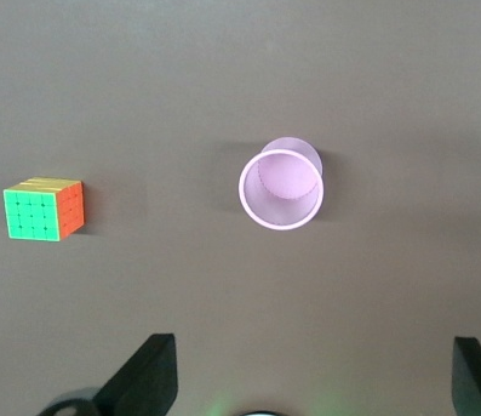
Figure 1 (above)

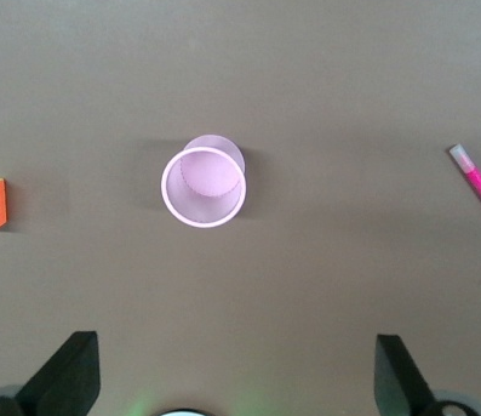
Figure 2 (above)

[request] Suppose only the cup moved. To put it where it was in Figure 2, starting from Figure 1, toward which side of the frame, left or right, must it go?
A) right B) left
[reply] B)
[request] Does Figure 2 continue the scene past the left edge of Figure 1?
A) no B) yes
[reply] A)
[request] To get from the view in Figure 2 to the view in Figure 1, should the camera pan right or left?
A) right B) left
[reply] B)
